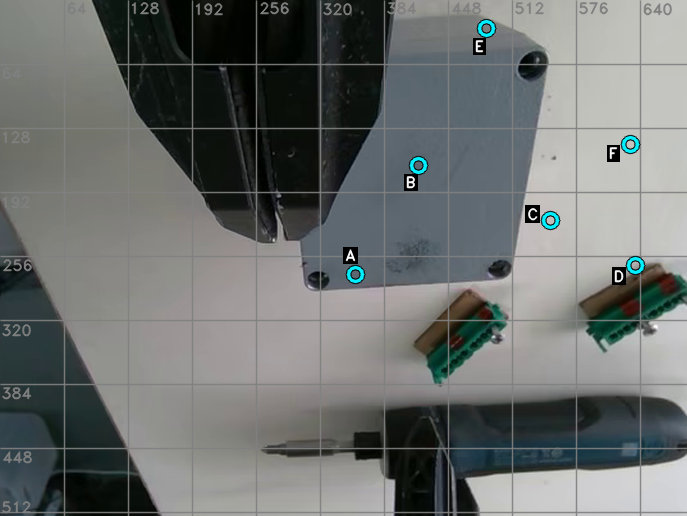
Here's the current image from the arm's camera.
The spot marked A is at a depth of 171 mm.
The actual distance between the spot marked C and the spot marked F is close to 44 mm.
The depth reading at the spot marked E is 155 mm.
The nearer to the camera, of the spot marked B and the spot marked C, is the spot marked B.
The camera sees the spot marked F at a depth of 214 mm.
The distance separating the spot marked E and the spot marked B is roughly 49 mm.
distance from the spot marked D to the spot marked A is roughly 158 mm
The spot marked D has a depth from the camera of 248 mm.
